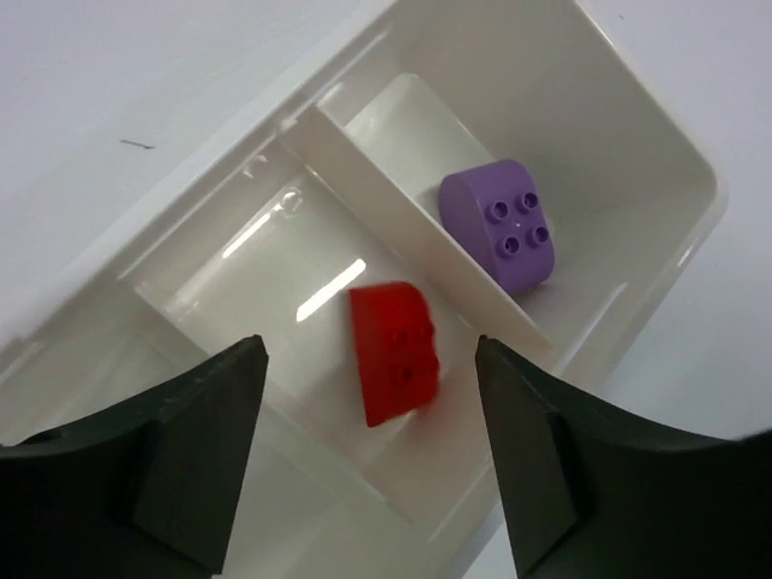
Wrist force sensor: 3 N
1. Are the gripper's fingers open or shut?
The gripper's fingers are open.
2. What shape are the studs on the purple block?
Short, round cylinders
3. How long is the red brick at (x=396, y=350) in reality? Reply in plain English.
About 6cm, I think.
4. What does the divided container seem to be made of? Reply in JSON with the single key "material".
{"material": "plastic"}
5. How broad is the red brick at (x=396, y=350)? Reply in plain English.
I'd estimate 4cm.
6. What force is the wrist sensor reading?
The wrist force sensor reads 3 N.
